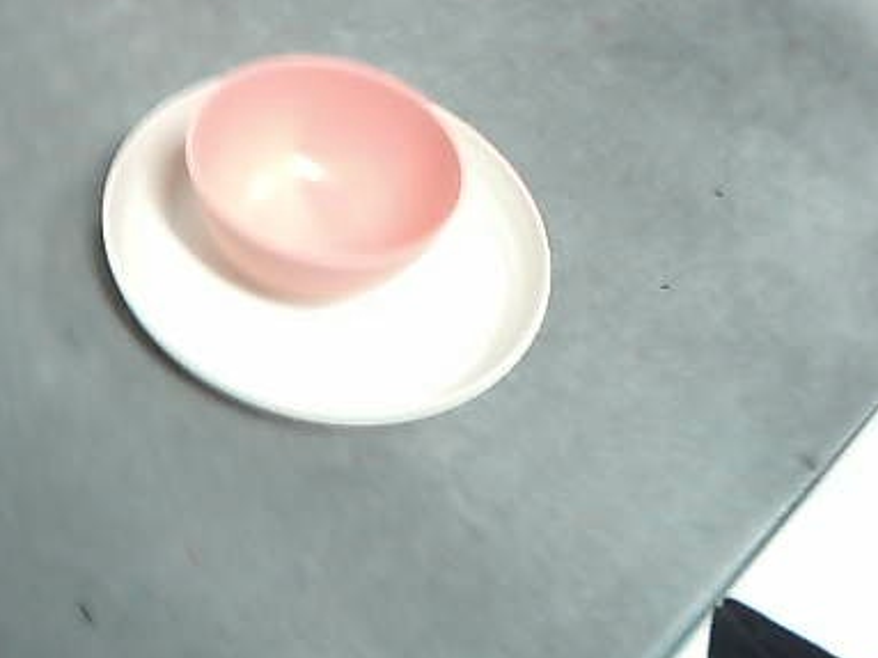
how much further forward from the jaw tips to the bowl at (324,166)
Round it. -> 16 in
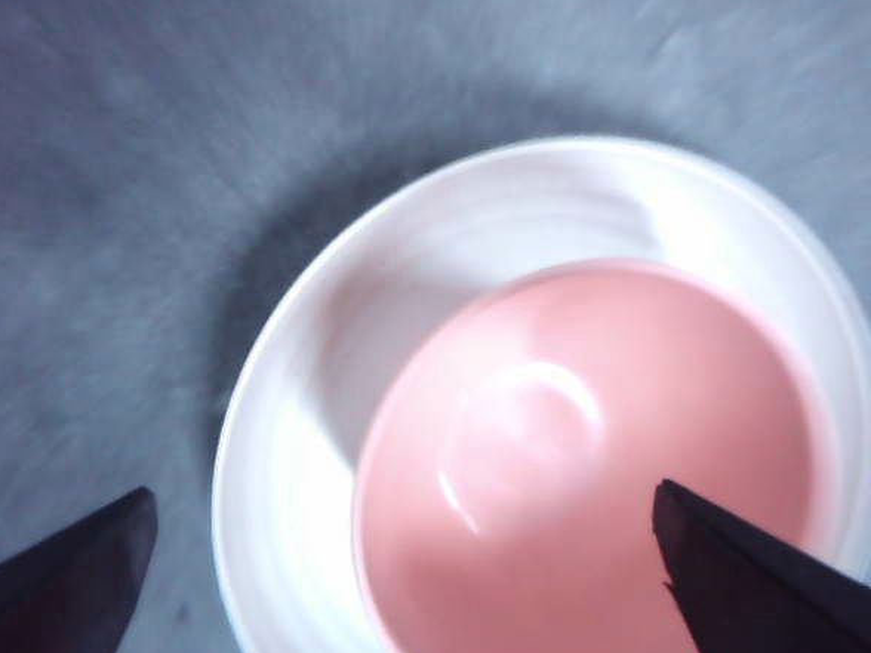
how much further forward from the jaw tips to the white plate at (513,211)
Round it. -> 3 in
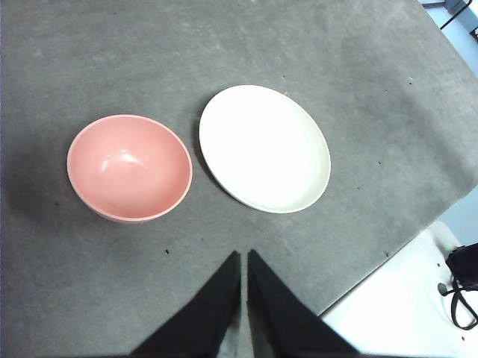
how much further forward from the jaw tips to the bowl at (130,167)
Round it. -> 11 in
